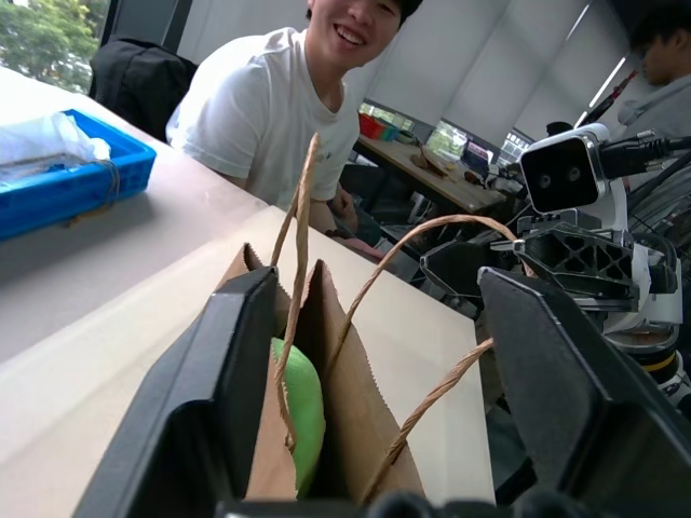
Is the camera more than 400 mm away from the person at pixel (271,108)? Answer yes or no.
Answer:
Yes.
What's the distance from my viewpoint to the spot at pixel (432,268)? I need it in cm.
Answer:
Estimated at 21.8 cm.
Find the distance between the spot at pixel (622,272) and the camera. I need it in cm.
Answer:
Maybe 21.3 cm.
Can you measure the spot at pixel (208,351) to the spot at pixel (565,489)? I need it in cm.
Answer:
Somewhere around 6.1 cm.
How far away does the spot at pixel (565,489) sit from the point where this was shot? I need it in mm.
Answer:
Close to 68 mm.
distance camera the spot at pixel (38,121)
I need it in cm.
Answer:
Looks like 40.0 cm.
